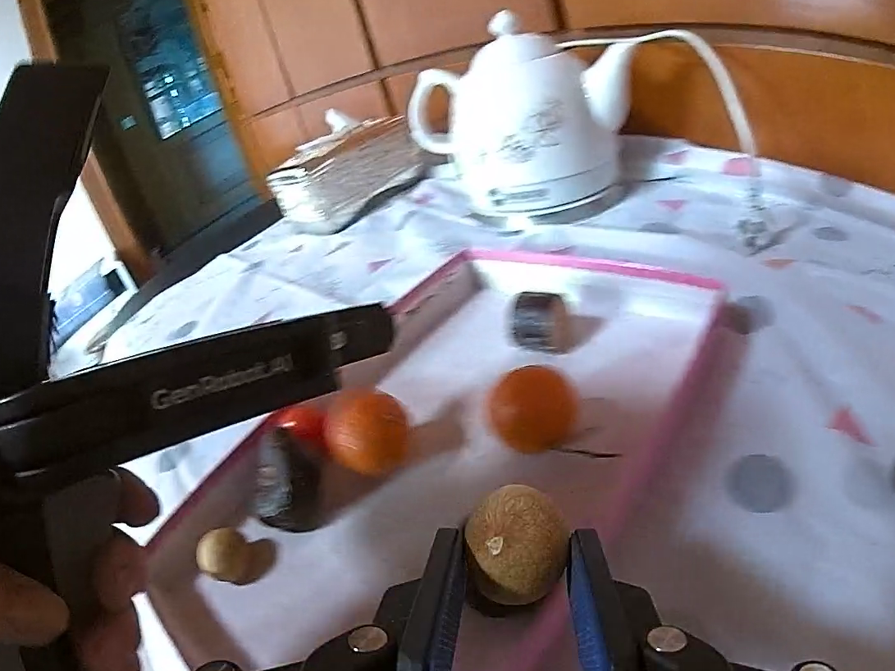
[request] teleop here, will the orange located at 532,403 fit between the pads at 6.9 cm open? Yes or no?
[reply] yes
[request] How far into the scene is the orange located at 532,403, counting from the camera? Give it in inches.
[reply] 8.3 in
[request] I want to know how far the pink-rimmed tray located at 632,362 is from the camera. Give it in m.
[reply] 0.264 m
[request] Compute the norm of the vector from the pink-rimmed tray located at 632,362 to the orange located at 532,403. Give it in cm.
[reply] 8.0 cm
